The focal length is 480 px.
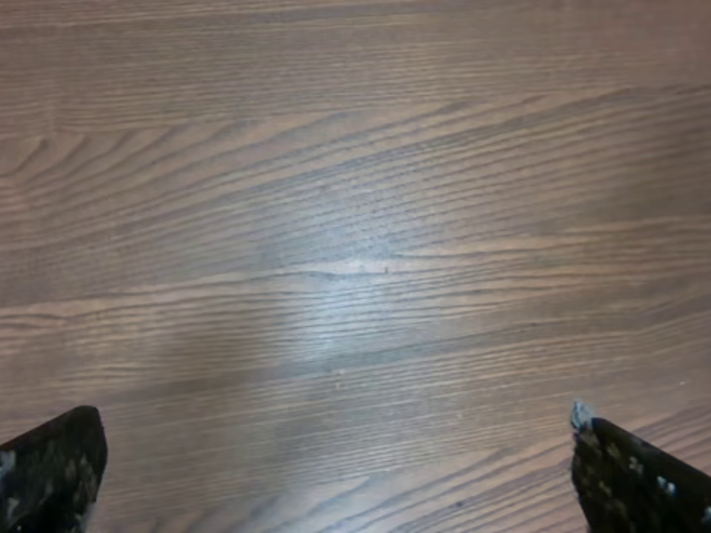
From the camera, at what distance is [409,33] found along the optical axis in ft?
1.34

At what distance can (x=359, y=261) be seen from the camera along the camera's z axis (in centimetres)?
37.8

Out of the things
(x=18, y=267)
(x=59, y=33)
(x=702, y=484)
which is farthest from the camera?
(x=59, y=33)

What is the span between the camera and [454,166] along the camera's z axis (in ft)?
1.31

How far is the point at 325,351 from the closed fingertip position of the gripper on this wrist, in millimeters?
273

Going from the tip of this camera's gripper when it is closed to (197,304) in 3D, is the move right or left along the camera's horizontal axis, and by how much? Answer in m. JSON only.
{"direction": "left", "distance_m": 0.115}

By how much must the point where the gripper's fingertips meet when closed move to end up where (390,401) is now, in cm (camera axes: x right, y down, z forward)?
(2.9, 7.0, 27.3)

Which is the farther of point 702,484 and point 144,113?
point 144,113

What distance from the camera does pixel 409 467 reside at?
14.33 inches

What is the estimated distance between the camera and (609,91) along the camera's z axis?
0.43 m

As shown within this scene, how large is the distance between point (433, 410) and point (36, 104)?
0.38 meters

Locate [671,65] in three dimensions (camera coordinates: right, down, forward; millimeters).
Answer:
(290, -184, 443)

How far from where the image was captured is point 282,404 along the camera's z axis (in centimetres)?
35.6

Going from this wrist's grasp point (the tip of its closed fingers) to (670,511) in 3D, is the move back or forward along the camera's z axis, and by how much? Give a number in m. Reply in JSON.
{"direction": "back", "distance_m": 0.026}

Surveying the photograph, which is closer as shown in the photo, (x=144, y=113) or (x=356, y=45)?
(x=144, y=113)

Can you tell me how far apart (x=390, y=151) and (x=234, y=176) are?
12.6cm

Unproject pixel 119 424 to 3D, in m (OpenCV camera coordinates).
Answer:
(-0.168, 0.112, 0.338)

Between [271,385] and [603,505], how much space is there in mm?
294

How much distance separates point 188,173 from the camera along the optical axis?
367 mm

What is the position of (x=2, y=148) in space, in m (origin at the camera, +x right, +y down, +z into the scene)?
(-0.262, -0.087, 0.349)

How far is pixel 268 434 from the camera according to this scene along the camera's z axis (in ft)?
1.15

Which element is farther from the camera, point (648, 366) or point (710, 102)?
point (710, 102)

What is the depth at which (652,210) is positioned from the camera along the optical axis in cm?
42.1

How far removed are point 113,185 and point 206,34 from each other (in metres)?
0.14

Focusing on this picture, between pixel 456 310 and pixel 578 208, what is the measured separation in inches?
5.52

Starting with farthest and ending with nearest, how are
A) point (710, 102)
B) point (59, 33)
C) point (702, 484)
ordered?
point (710, 102) → point (59, 33) → point (702, 484)

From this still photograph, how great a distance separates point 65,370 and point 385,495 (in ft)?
0.82
